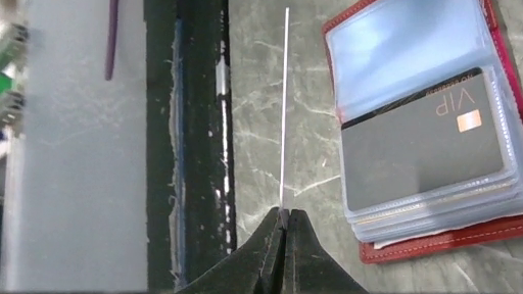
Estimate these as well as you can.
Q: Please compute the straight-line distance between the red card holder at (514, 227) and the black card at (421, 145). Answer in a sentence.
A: distance from the red card holder at (514, 227) to the black card at (421, 145) is roughly 0.057 m
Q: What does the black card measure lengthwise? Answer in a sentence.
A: Measured end to end, the black card is approximately 0.083 m.
